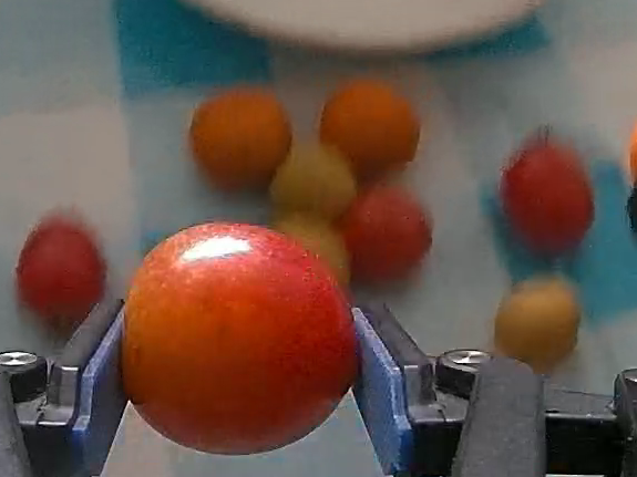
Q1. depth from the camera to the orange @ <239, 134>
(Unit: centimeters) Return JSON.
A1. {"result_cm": 25.7}

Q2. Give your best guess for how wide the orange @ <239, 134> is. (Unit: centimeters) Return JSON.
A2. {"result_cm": 3.2}

